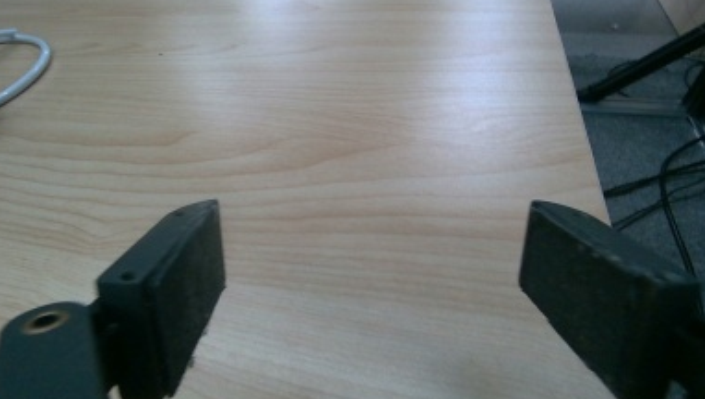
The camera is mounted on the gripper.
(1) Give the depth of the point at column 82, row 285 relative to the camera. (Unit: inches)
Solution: 6.2 inches
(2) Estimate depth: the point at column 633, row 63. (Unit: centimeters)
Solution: 113.1 centimeters
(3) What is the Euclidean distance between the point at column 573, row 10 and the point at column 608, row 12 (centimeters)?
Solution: 12.4 centimeters
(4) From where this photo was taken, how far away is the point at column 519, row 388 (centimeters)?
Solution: 12.0 centimeters
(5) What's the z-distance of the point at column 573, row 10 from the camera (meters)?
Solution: 1.654 meters
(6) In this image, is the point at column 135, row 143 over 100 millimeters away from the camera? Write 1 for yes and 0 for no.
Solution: 1
